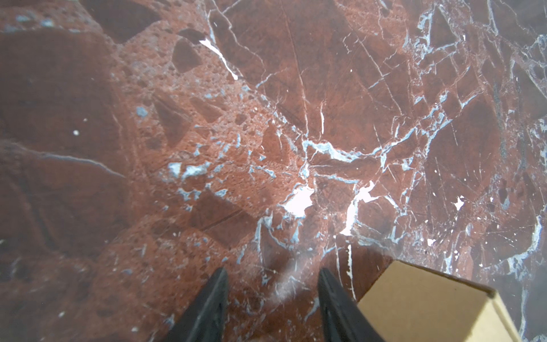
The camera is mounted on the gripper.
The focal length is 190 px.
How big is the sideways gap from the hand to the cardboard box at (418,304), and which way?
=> The sideways correction needed to align the end effector with the cardboard box is 0.076 m to the right.
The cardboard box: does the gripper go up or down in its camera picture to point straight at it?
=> Seen from the hand camera, aiming at the cardboard box calls for a shift down.
